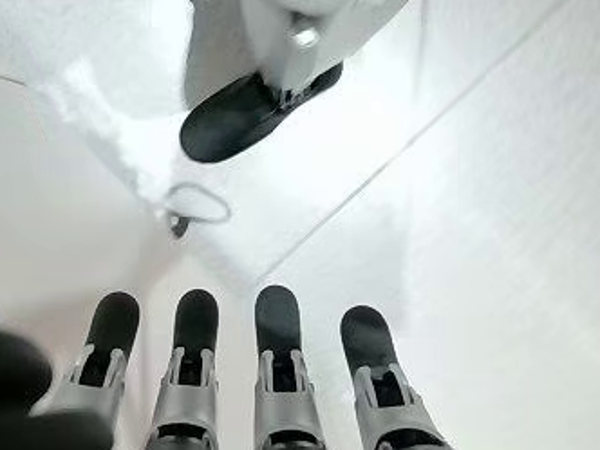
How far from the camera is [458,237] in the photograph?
22.17 inches

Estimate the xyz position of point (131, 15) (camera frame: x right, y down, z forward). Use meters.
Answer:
(-0.160, -0.200, 0.496)

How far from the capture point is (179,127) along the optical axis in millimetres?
515

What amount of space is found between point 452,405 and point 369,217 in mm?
213

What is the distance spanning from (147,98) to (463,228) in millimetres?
335

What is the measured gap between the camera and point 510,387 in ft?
1.91

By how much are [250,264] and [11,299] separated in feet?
1.17

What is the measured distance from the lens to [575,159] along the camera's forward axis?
0.56 m

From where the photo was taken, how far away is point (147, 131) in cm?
51.3

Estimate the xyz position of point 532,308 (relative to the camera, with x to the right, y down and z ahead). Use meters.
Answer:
(0.224, 0.082, 0.575)

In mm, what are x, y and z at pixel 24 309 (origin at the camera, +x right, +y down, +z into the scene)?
(-108, 33, 197)

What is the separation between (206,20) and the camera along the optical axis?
50.6 cm

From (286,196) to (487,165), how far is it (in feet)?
0.64

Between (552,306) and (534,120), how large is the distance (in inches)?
7.17

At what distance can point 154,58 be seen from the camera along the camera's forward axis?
50.4 centimetres

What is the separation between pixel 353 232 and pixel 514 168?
6.37 inches

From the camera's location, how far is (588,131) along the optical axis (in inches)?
22.15

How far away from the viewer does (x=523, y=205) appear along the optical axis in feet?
1.85
